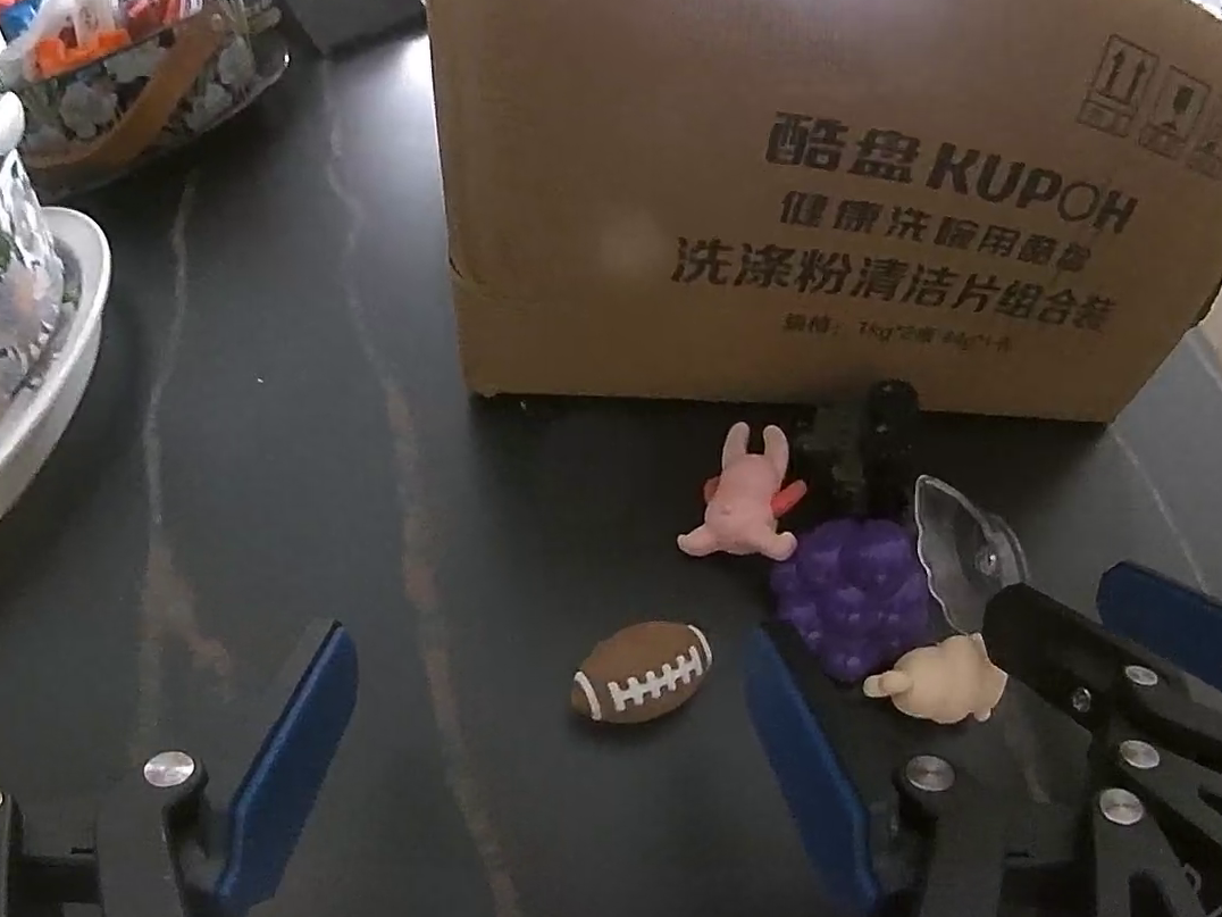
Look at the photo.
From where the picture was taken, the tall cardboard box is about 0.122 metres away.
In terms of distance to the camera, between the white dish and the toy football the larger belongs to the white dish.
The span of the toy football from edge to edge is 0.028 metres.
